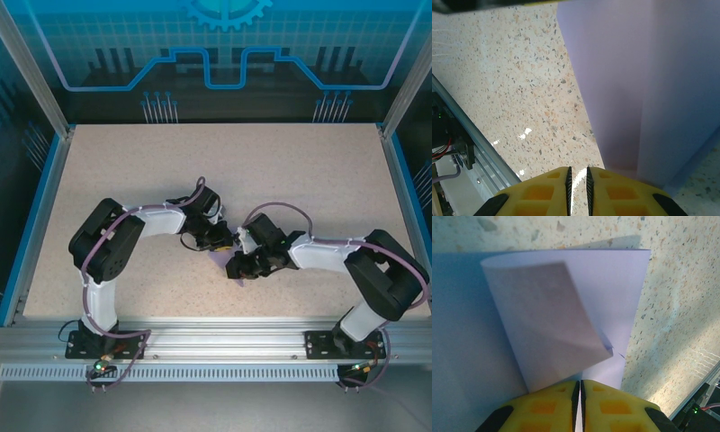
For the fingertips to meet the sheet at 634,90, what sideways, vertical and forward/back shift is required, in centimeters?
right by 2.7, then up by 4.3, then forward by 1.2
